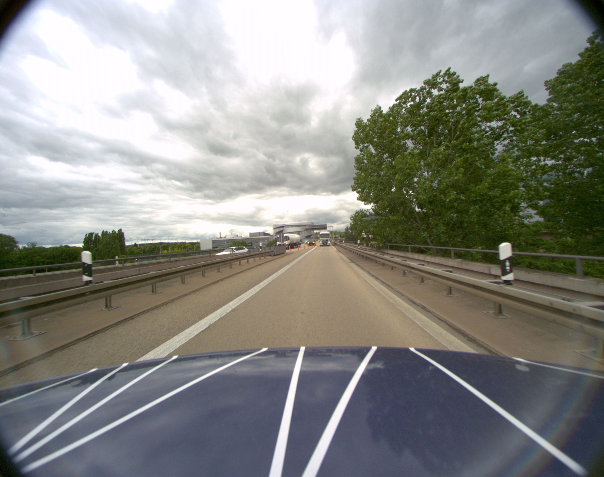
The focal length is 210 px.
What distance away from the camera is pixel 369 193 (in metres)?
13.2

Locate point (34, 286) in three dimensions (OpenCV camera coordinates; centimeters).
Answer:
(-1136, 191, 895)

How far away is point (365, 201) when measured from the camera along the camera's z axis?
14178 millimetres

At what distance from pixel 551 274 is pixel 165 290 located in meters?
22.1

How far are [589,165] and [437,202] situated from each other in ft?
42.9

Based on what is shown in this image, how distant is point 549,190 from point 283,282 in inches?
875

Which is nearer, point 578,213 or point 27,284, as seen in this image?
point 27,284

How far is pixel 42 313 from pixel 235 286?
4.74m

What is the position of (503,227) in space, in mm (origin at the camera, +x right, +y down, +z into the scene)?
(9452, -608, 10021)

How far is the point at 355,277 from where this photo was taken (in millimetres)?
8986

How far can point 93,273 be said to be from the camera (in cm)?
1038

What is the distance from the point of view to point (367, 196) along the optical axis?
630 inches

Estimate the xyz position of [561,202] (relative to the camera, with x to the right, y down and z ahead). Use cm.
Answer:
(1951, -292, 1601)

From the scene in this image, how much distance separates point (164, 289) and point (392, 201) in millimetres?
12763

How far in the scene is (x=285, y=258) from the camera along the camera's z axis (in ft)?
63.9

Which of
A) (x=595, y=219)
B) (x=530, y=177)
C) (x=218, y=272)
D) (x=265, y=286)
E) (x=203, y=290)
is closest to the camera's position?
(x=203, y=290)

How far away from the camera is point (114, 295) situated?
14.8 feet

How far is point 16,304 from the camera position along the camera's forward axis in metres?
3.88

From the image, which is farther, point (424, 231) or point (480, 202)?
point (424, 231)

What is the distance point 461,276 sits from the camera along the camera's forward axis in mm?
6010

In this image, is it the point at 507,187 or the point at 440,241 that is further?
the point at 440,241

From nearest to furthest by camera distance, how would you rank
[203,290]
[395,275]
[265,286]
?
[203,290]
[265,286]
[395,275]

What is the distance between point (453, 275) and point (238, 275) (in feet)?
27.6
